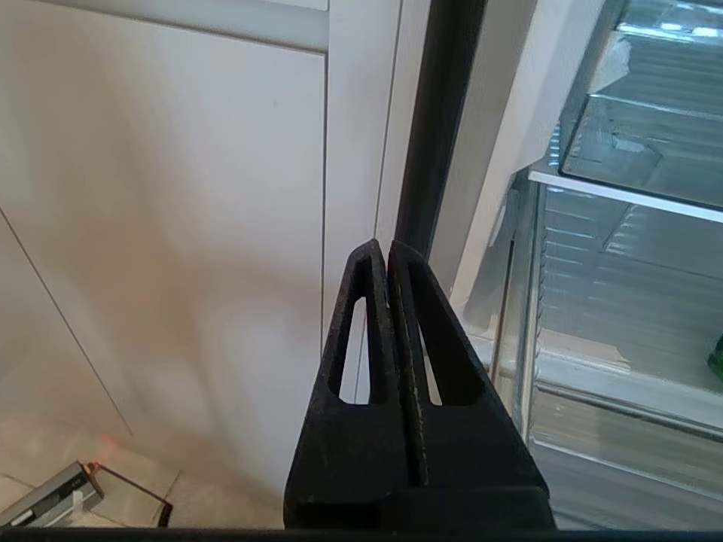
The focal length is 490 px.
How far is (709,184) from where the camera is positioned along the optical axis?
426 millimetres

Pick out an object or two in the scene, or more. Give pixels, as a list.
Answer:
- open clear-walled fridge drawer [651,399]

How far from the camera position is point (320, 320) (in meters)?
0.64

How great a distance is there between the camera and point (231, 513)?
3.747ft

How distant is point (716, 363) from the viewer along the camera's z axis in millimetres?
430

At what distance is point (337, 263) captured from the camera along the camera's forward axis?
554mm

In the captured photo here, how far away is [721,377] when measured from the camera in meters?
0.42

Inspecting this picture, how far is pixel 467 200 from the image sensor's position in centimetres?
44.1
